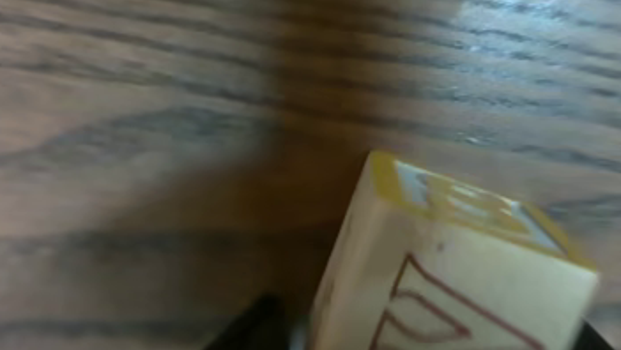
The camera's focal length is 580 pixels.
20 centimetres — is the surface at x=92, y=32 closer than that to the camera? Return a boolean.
true
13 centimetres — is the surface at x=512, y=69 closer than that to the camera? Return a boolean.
true
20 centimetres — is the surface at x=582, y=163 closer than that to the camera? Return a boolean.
true
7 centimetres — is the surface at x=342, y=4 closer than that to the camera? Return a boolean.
false
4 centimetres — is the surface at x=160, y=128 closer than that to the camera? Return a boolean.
false
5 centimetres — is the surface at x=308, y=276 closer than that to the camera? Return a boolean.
false
